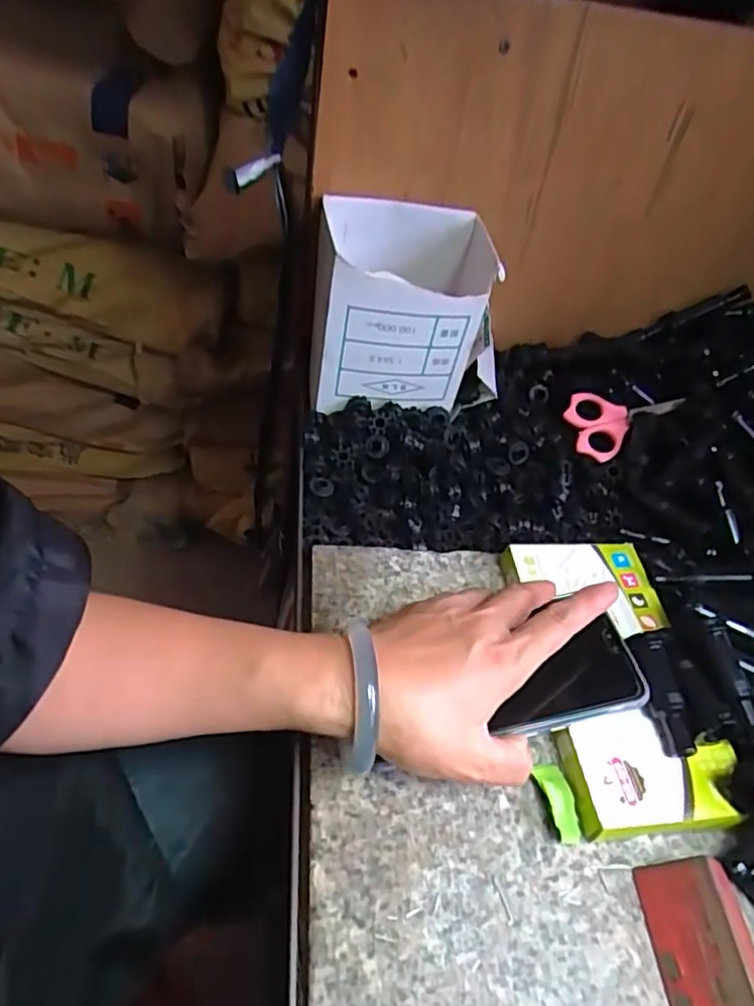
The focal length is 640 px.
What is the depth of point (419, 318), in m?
0.451
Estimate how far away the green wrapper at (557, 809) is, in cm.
32.9
